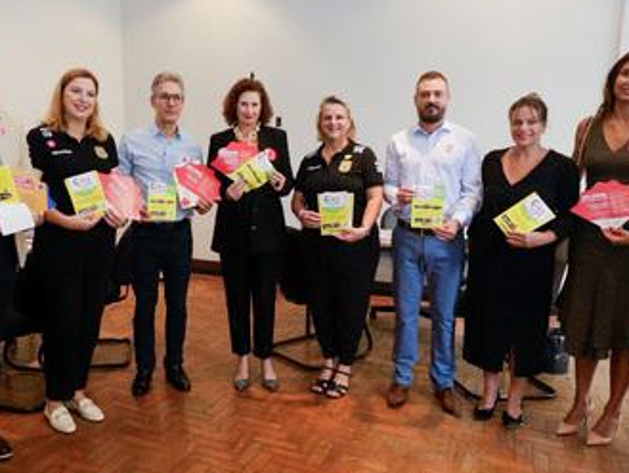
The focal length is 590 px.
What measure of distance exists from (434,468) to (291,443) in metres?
0.67

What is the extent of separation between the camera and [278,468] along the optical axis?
105 inches

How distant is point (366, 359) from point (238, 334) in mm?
1112

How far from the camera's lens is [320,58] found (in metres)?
5.81

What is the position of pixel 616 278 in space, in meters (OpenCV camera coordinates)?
(1.34, 0.19, 2.82)

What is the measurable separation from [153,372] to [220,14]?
3.97 m

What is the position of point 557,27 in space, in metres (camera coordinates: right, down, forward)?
(1.99, -1.74, 5.12)

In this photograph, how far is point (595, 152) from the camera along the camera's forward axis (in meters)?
2.82

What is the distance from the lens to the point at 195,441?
113 inches

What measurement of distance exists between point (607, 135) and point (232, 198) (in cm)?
179

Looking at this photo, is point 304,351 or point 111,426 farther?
point 304,351

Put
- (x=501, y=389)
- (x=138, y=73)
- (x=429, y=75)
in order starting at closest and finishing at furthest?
1. (x=429, y=75)
2. (x=501, y=389)
3. (x=138, y=73)

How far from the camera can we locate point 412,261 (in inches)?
126

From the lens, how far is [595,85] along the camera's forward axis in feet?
16.8

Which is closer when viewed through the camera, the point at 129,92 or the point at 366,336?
the point at 366,336

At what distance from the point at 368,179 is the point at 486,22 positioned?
289cm

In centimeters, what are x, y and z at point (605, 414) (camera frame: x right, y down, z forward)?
(142, 88, 311)

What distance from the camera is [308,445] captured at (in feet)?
9.49

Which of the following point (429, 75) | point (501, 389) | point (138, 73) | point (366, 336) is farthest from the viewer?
point (138, 73)

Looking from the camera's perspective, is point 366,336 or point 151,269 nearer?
point 151,269

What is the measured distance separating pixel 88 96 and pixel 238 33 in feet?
12.4

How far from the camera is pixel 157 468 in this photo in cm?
261

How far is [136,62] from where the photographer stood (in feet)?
21.1
